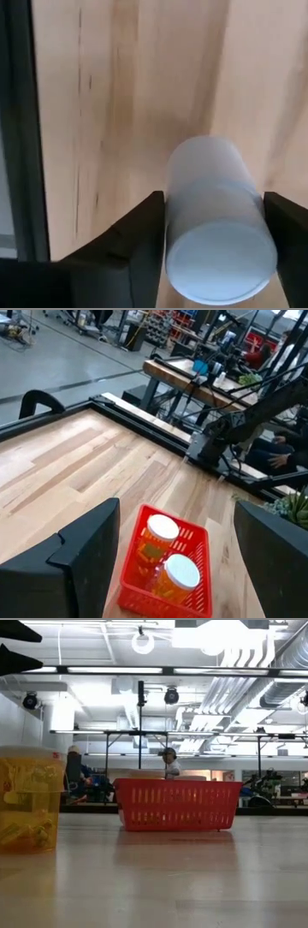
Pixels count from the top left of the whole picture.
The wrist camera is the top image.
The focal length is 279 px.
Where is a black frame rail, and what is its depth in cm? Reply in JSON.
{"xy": [17, 128], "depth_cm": 15.4}
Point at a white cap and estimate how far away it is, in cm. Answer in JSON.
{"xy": [217, 257], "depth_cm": 7.8}
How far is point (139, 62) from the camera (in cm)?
14.4
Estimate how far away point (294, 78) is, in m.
0.150
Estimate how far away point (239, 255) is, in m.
0.079
